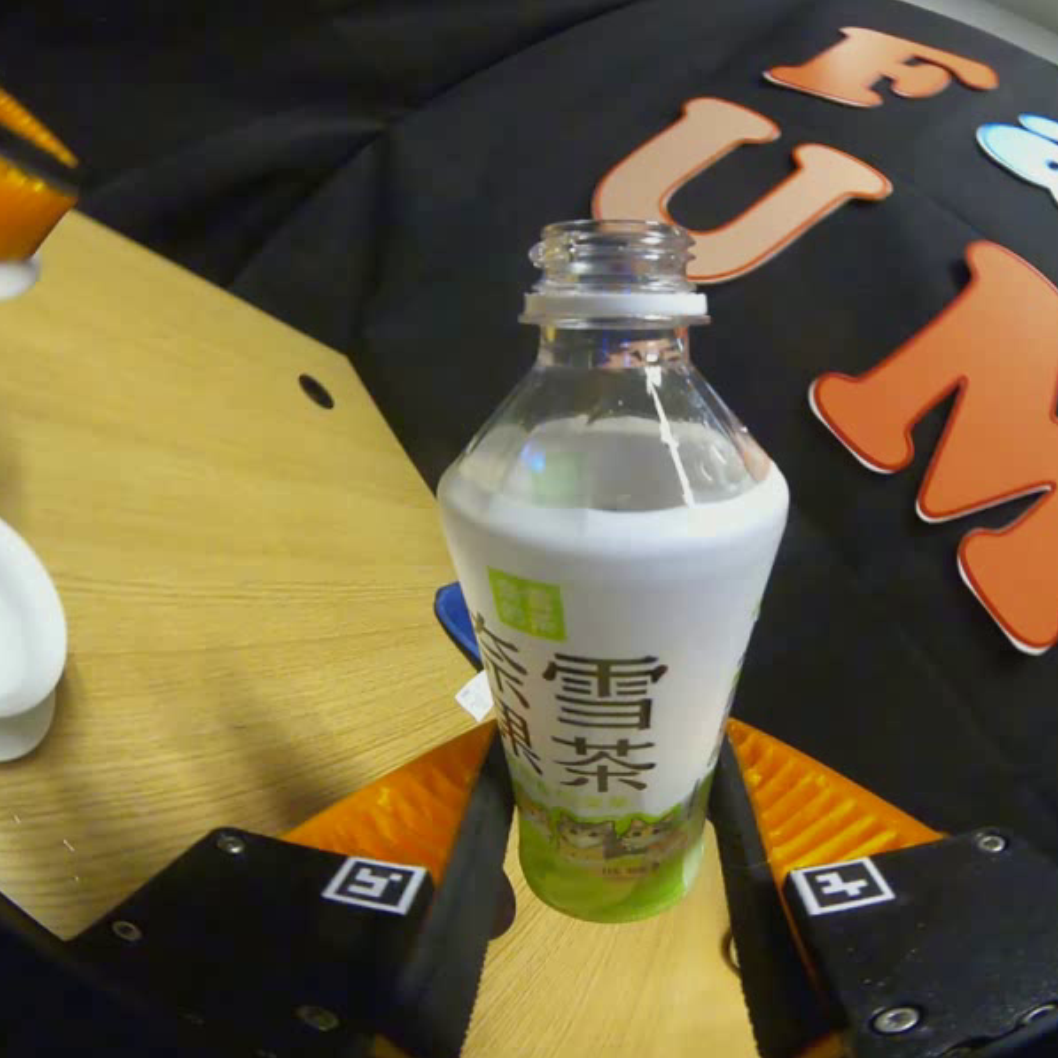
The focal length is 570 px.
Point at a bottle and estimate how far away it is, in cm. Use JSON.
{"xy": [614, 498], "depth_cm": 7.9}
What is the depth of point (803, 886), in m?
0.064
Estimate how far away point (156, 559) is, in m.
0.262
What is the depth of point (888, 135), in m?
0.551
